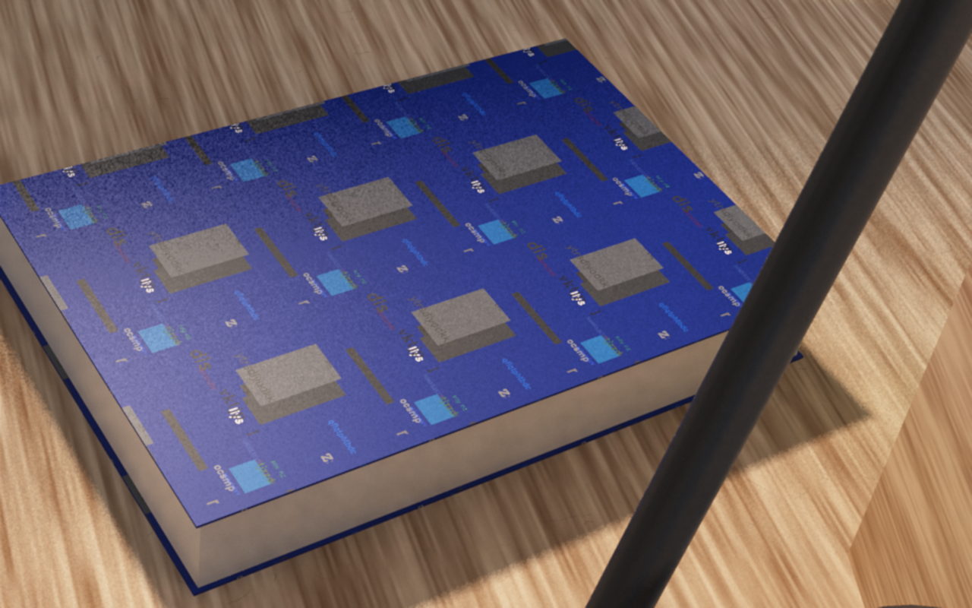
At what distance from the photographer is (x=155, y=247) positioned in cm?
55.7

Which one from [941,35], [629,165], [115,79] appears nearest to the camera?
[941,35]

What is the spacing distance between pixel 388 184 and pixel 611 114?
93 millimetres

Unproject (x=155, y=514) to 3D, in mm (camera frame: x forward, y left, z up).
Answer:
(516, 95, -60)

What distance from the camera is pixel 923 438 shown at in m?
0.491

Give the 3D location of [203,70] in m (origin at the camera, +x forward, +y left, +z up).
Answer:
(0.678, 0.106, 0.088)

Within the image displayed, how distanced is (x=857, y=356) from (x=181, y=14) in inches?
11.50

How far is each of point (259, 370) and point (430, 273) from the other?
70mm

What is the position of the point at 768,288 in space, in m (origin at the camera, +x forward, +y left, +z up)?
(0.304, -0.048, 0.003)

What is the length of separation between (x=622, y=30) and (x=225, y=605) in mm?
332

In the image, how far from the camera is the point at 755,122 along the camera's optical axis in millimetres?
700

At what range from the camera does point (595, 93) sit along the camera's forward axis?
64.8 cm

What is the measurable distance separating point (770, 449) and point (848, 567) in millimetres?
49

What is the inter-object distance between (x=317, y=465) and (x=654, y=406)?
12.5cm

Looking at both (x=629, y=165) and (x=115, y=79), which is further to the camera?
(x=115, y=79)

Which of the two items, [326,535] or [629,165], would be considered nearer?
[326,535]

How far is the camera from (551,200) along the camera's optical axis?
60.0cm

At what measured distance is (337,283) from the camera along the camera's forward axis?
0.556m

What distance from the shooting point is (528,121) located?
630 millimetres

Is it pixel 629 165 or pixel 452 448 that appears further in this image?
pixel 629 165

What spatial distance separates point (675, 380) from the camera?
22.48 inches

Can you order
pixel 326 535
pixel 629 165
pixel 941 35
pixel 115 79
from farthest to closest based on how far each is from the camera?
1. pixel 115 79
2. pixel 629 165
3. pixel 326 535
4. pixel 941 35

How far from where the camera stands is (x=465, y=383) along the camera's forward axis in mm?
532
